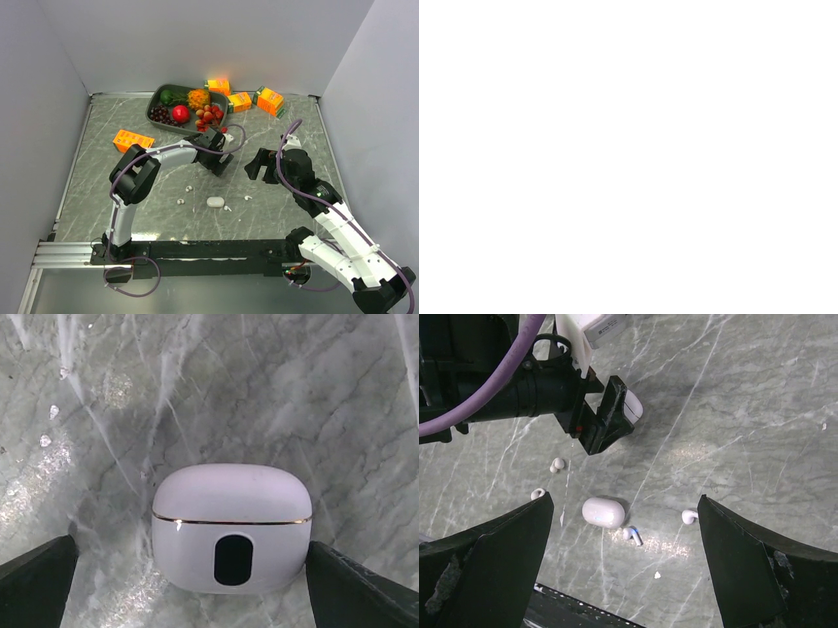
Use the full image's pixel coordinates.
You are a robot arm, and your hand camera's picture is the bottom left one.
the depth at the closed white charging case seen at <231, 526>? I'd say 12.5cm.
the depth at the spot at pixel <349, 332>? I'd say 13.5cm.
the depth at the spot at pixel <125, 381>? I'd say 13.6cm.
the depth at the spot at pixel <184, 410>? I'd say 14.0cm.
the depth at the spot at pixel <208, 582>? I'd say 13.1cm.
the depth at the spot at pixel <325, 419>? I'd say 14.2cm.
